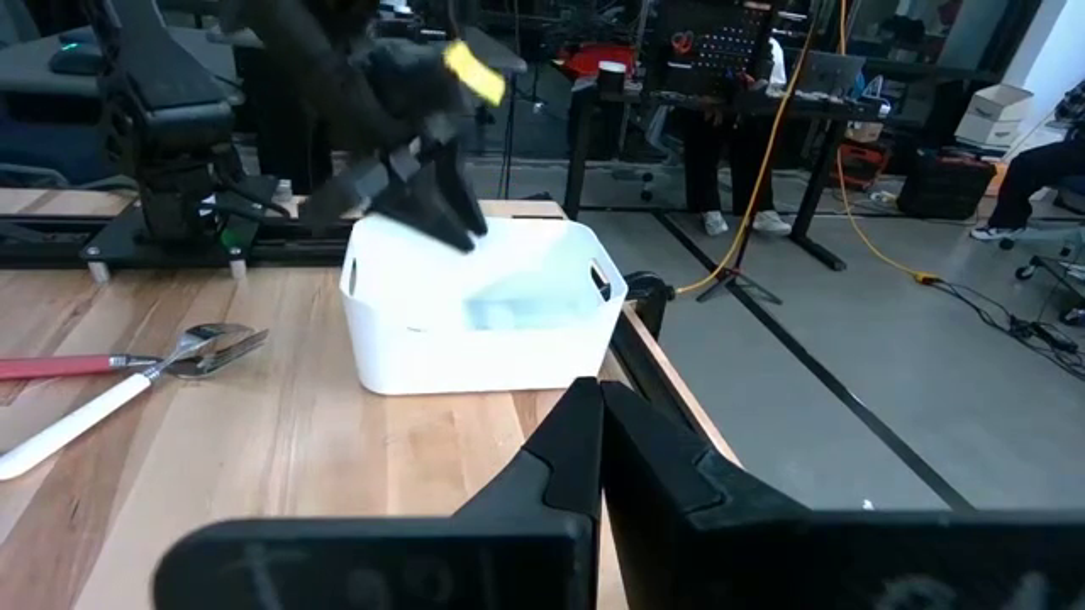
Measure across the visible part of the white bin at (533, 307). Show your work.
Actual span ≈ 18.6 cm
Opposite edges: (344, 305), (621, 305)
Apparent span = 621 - 344 = 277 px
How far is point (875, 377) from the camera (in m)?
2.06
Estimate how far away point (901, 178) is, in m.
4.04
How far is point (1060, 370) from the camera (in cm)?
225.8
